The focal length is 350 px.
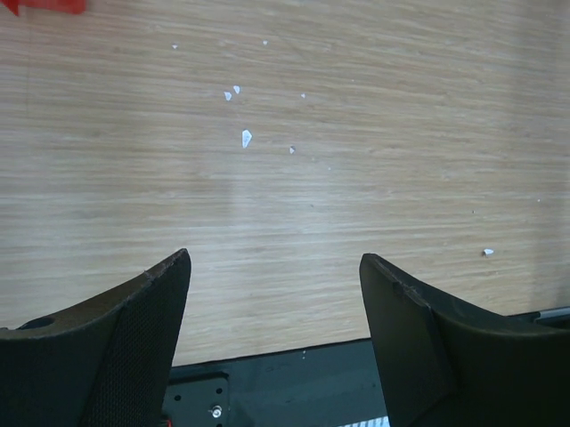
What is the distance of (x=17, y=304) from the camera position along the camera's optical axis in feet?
0.946

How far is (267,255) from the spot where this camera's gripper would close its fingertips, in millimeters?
207

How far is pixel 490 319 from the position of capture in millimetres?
76

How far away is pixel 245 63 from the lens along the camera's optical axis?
31.9 centimetres

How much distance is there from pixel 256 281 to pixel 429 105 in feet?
0.889

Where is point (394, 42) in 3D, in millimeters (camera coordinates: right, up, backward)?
(113, 181, -363)

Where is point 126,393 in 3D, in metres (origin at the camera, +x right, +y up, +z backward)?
(-0.039, -0.043, -0.084)

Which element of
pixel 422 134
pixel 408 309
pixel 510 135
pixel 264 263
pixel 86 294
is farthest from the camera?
pixel 510 135

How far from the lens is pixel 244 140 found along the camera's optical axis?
1.080ft

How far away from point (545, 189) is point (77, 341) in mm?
565

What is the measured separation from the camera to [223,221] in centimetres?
33.4

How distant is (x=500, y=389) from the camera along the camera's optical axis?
60mm

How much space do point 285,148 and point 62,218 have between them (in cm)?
20.5

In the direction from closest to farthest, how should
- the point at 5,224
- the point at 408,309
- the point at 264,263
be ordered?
the point at 408,309 < the point at 5,224 < the point at 264,263

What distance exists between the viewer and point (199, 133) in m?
0.315

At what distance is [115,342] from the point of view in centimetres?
7.8

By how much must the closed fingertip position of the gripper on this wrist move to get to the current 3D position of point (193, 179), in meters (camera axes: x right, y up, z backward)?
(-0.081, 0.051, -0.170)

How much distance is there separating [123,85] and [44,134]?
0.074 metres

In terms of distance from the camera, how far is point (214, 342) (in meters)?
0.349

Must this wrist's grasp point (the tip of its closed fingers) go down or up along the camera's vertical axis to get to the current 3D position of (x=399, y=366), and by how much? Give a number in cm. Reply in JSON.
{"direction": "down", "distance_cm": 2.7}

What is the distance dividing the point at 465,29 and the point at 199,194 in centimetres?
34.6

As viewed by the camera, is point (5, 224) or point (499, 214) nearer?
point (5, 224)

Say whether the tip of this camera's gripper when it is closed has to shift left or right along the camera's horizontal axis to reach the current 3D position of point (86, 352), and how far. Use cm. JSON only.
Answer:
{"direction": "left", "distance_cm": 3.5}

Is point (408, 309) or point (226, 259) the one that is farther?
point (226, 259)

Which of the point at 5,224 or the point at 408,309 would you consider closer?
the point at 408,309

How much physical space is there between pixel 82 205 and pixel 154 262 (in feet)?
0.254

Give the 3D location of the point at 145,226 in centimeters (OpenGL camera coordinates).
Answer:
(-12.6, -1.0, -31.2)
